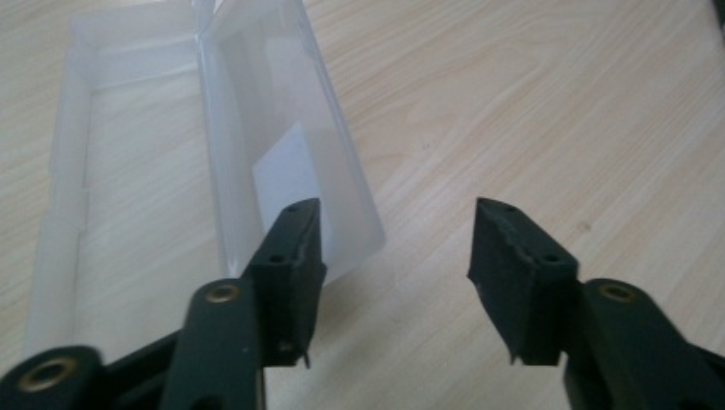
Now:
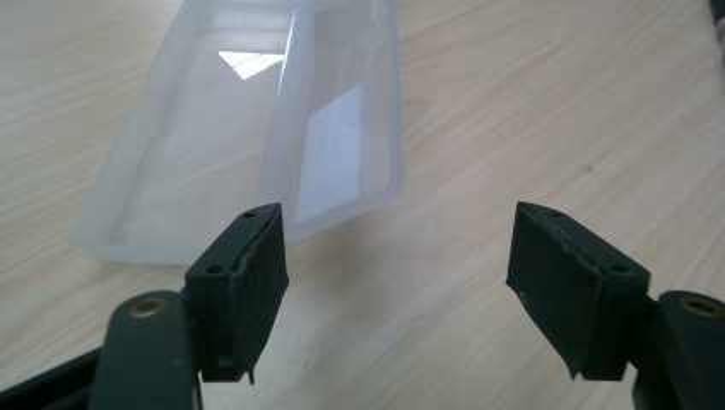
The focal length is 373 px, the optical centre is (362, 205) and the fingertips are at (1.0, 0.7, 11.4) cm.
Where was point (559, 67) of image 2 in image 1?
[548, 97]
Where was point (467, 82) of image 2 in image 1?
[444, 126]
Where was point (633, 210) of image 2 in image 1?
[641, 277]
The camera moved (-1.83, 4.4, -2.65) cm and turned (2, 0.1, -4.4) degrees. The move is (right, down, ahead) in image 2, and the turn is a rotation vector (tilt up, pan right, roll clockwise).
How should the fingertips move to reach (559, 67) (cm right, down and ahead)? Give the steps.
Same point in image 1: (548, 97)
Lens distortion: small
With the camera's turn undone = (548, 97) rotated by (-2, -0.1, 4.4) degrees = (553, 125)
Parallax in y = 125 - 67 = 58 px
Pixels from centre = 125 - 205 = -80 px
Depth = (focal length · move down - pixels from centre · move ahead) / parallax = (373 · 4.4 - (-80) · (-2.65)) / 58 = (1641.2 - 212) / 58 = 1429.2 / 58 = 24.6 cm
Right of the camera ≈ 13.1 cm
Down from the camera ≈ -9.3 cm
Offset = (right, down, depth) - fingertips = (13.1, -9.3, 24.6) - (1.0, 0.7, 11.4) = (12.1, -10.0, 13.2) cm
Would the fingertips close on that exact spot? no
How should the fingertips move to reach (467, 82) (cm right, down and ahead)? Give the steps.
Same point in image 1: (444, 126)
Lens distortion: small
With the camera's turn undone = (444, 126) rotated by (-2, -0.1, 4.4) degrees = (448, 146)
Parallax in y = 146 - 82 = 64 px
Pixels from centre = 146 - 205 = -59 px
Depth = (focal length · move down - pixels from centre · move ahead) / parallax = (373 · 4.4 - (-59) · (-2.65)) / 64 = (1641.2 - 156.35) / 64 = 1484.85 / 64 = 23.2 cm
Right of the camera = (x - centre x) · depth / focal length = (467 - 362) · 23.2 / 373 = 6.5 cm
Down from the camera = (y - centre y) · depth / focal length = (82 - 205) · 23.2 / 373 = -7.7 cm
Offset = (right, down, depth) - fingertips = (6.5, -7.7, 23.2) - (1.0, 0.7, 11.4) = (5.5, -8.4, 11.8) cm
Would the fingertips close on that exact spot? no
